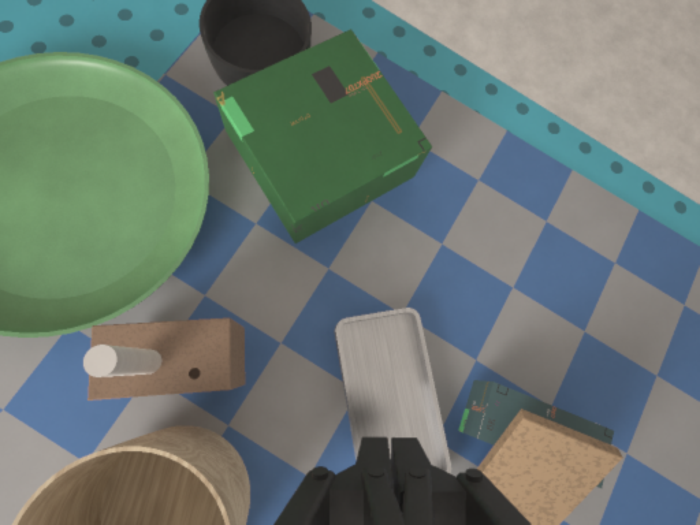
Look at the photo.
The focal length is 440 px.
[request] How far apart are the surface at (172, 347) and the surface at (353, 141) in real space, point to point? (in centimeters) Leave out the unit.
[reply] 15
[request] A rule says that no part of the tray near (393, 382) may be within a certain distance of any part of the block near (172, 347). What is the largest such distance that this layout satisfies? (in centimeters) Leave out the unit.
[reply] 5
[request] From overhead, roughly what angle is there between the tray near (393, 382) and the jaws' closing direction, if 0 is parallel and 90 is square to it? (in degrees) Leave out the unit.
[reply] 79
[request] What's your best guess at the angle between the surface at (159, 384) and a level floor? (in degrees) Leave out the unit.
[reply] 0
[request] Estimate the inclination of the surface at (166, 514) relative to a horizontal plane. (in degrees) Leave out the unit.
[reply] 0
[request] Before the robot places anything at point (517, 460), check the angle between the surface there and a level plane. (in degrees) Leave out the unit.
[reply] 40
